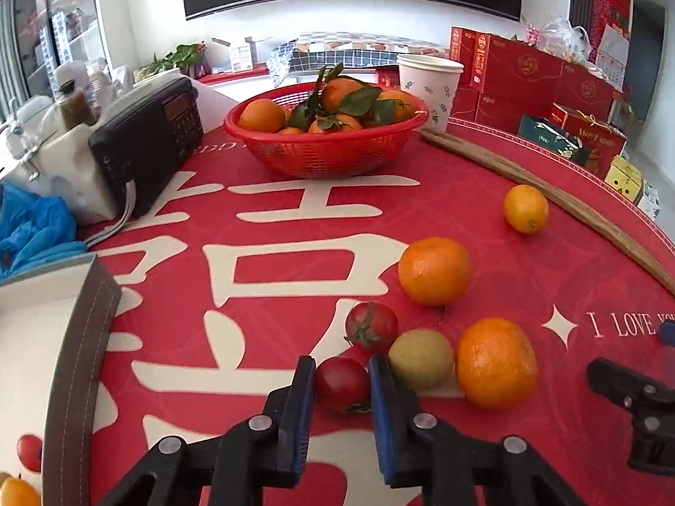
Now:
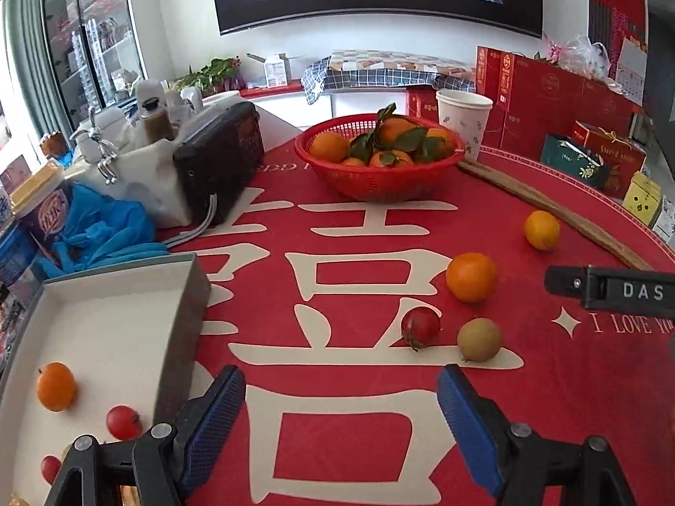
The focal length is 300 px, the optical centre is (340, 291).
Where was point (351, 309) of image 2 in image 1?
[272, 316]
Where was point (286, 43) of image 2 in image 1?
[254, 27]
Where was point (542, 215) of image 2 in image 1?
[527, 190]
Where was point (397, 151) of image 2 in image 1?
[342, 115]
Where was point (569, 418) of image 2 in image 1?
[563, 456]
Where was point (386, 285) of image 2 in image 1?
[320, 283]
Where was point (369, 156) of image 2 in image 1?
[308, 123]
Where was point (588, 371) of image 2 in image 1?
[588, 390]
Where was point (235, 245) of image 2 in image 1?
[153, 239]
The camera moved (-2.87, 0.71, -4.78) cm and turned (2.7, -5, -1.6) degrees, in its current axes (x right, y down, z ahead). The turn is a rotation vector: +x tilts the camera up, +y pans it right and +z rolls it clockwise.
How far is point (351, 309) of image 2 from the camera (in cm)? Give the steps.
Match in image 1: (272, 316)
Lens distortion: small
Corrected for the turn = (272, 316) rotated by (-2.7, 5, 1.6) degrees = (298, 328)
Shift in x = 298 − 351 = -53 px
Pixels from centre = 298 − 340 = -42 px
Depth = (focal length × move right − pixels from centre × move ahead) ÷ shift = (300 × (-2.87) − (-42) × (-4.78)) ÷ (-53) = (-861 − 200.76) ÷ (-53) = -1061.76 ÷ (-53) = 20.0 cm
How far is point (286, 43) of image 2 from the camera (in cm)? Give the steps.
Match in image 1: (254, 27)
Lens distortion: too large to triangulate
Estimated depth ≈ 127.0 cm
